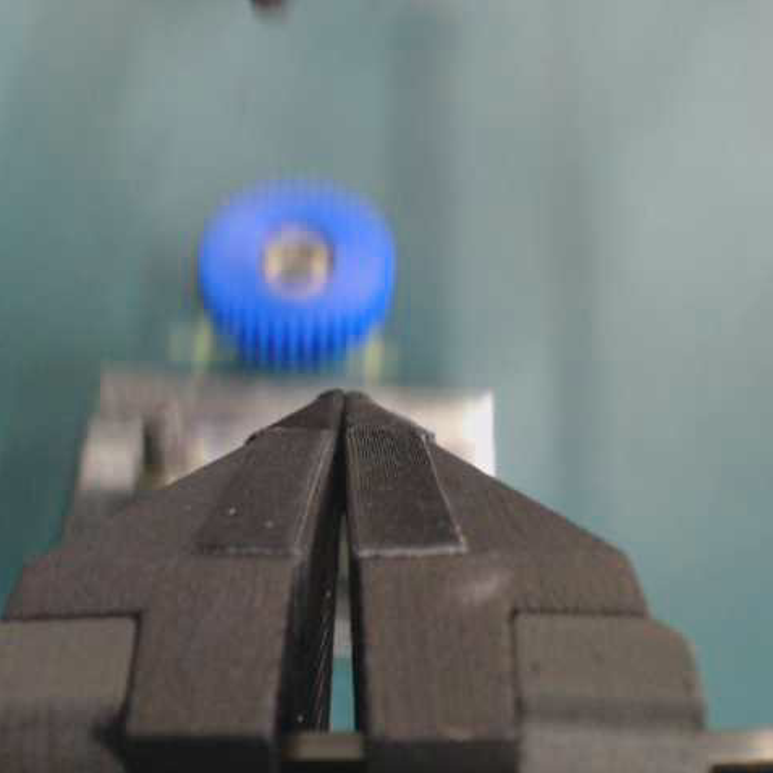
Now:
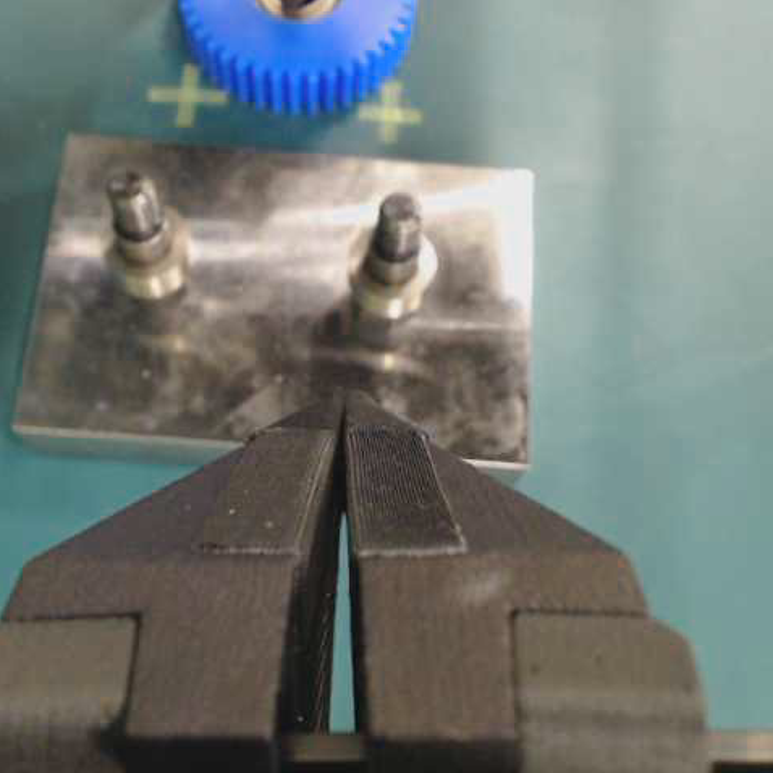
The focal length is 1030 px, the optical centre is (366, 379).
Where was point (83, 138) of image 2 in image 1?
[115, 373]
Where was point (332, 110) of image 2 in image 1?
[324, 358]
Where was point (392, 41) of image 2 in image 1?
[373, 297]
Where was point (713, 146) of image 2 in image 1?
[644, 378]
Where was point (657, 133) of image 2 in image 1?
[596, 368]
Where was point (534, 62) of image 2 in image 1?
[491, 311]
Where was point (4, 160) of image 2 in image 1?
[45, 392]
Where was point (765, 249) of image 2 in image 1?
[692, 464]
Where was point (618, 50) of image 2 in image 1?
[561, 301]
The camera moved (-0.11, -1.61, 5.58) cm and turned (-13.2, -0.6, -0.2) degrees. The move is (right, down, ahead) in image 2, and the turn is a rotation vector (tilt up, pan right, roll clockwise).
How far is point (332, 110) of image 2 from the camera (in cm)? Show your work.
In image 1: (324, 358)
Lens distortion: small
Without the rotation = (324, 358) rotated by (13.2, 0.6, 0.2) degrees = (334, 115)
Shift in y = 115 − 110 = 5 px, too small to triangulate
Depth by eye ≈ 35.7 cm
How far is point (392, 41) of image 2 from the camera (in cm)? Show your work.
In image 1: (373, 297)
Lens distortion: small
Without the rotation = (373, 297) rotated by (13.2, 0.6, 0.2) degrees = (385, 49)
Shift in y = 49 − 41 = 8 px, too small to triangulate
Depth by eye ≈ 34.4 cm
